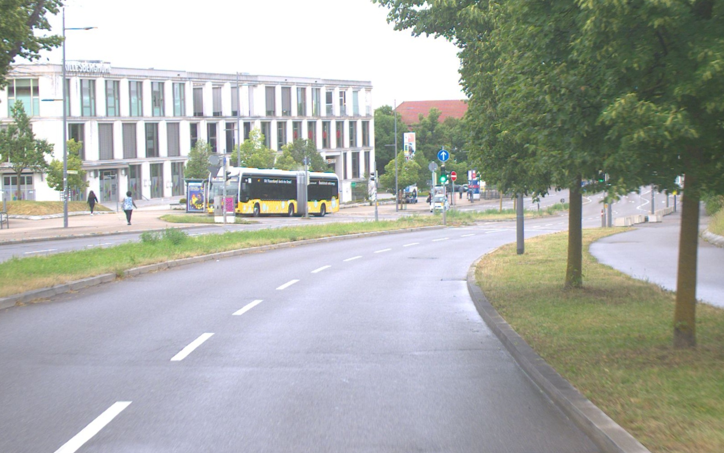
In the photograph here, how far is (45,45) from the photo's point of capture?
24065mm

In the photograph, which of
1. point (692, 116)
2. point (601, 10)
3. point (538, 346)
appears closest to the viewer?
point (601, 10)

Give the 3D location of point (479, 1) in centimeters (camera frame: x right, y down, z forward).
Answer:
(156, -297, 2062)

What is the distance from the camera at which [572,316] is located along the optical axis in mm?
18990

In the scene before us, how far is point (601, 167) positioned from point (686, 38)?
1.65 m

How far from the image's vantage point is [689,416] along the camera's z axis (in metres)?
10.4

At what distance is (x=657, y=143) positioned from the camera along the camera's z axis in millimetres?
11405

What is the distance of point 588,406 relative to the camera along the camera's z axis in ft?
35.9

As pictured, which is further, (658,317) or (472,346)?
(658,317)

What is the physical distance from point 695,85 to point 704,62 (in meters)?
0.56

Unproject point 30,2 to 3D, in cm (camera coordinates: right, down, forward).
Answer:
(-474, -318, 2210)

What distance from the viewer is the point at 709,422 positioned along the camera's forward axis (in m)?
10.1

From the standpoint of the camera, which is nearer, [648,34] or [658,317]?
[648,34]

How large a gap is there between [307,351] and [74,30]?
1016 cm

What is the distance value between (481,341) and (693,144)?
556cm

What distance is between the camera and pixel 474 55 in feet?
78.5

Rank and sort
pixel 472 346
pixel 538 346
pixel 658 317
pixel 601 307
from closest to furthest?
pixel 538 346, pixel 472 346, pixel 658 317, pixel 601 307

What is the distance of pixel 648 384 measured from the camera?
39.5ft

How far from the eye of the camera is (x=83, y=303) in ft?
74.7

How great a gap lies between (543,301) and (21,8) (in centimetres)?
959

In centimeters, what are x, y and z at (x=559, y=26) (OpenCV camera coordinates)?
(162, -162, 1271)

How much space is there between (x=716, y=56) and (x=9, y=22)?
41.9 feet
